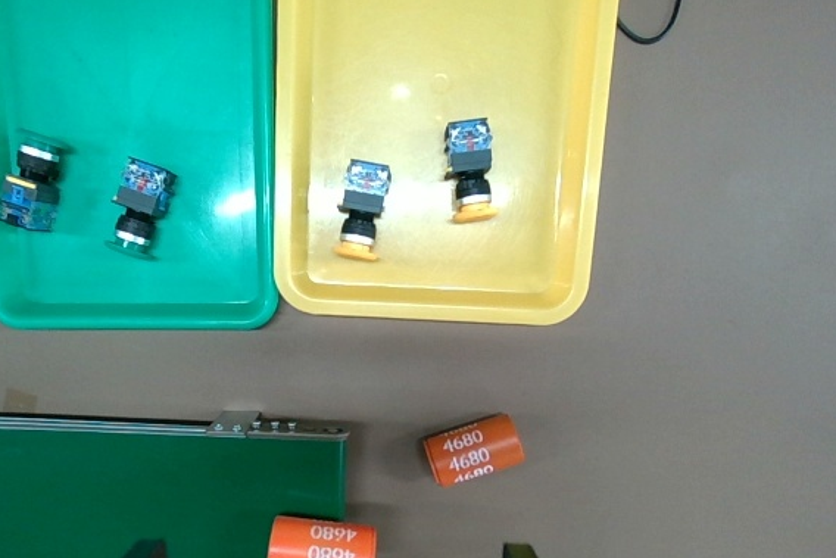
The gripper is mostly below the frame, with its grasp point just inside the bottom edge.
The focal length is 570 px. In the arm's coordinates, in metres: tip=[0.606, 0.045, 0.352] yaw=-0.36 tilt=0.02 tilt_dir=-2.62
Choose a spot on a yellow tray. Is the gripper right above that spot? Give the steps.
Yellow tray: at (378, 68)
Spot straight below the gripper: (366, 364)
Gap right in the image ≈ 0.014 m
Gap up in the image ≈ 0.252 m
Image right, in the arm's axes = (cos(yaw), sin(yaw)) = (cos(-0.36), sin(-0.36)) = (0.936, -0.352)
Image up, in the arm's axes = (-sin(yaw), cos(yaw)) = (0.352, 0.936)
Move = gap right · image right + gap up · image up = 0.014 · (0.936, -0.352) + 0.252 · (0.352, 0.936) = (0.102, 0.231) m
New position = tip + move = (0.606, 0.045) + (0.102, 0.231) = (0.708, 0.276) m
Length of the move = √(0.102² + 0.231²) = 0.253 m
Lined up (within 0.02 m)? 0.253 ≥ 0.02, so no
